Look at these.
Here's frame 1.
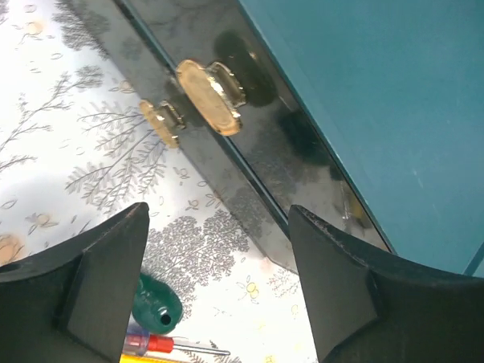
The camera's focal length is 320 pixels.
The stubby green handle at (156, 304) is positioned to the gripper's left.
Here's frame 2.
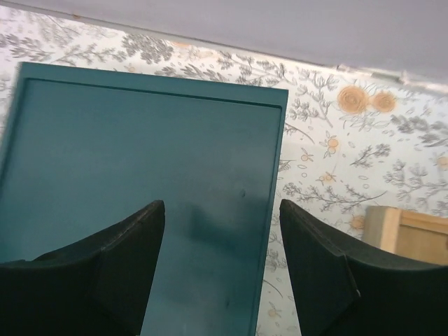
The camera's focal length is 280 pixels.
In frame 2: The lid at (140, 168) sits 96 millimetres from the gripper's fingertips.
